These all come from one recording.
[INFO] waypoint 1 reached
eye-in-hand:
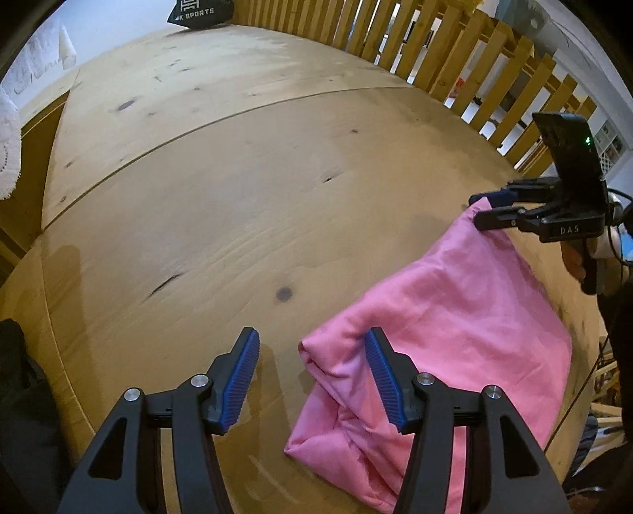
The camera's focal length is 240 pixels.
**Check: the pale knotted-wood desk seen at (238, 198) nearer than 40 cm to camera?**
Yep.

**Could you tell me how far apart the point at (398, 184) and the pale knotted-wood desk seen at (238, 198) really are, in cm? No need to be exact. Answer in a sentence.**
That's roughly 16 cm.

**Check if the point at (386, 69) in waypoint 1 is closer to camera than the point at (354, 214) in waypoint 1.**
Nope.

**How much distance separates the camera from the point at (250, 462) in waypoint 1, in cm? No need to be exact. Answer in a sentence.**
The point at (250, 462) in waypoint 1 sits about 11 cm away.

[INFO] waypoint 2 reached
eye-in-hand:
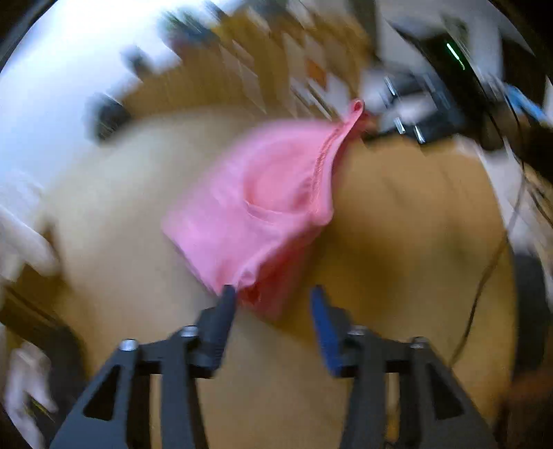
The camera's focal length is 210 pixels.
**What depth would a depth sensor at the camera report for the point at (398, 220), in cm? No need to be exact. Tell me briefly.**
Around 25 cm.

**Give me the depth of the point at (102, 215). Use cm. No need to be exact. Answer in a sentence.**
It's roughly 39 cm from the lens.

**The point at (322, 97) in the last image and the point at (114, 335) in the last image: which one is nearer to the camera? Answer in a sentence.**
The point at (114, 335) in the last image sits closer.

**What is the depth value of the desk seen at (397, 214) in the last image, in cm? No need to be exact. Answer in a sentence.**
It's 26 cm away.

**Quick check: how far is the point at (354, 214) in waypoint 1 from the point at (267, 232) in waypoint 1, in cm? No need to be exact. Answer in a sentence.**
They're about 7 cm apart.

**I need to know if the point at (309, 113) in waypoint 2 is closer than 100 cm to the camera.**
Yep.

